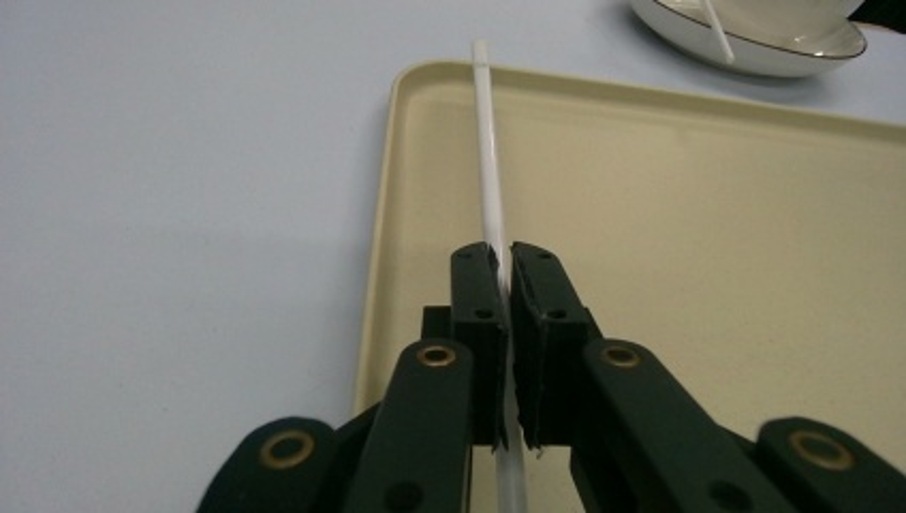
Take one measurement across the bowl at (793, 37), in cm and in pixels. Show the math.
True span ≈ 14.3 cm
Edges: (665, 38), (864, 38)
Span in the image = 864 - 665 = 199 px
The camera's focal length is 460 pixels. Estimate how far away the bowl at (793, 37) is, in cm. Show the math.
Depth = focal length * true span / span in the image = 460 * 14.3 / 199 = 33.1 cm
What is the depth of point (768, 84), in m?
0.325
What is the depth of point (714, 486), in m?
0.048
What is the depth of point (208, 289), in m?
0.140
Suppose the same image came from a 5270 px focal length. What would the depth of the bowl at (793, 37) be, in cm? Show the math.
Depth = focal length * true span / span in the image = 5270 * 14.3 / 199 = 378.7 cm
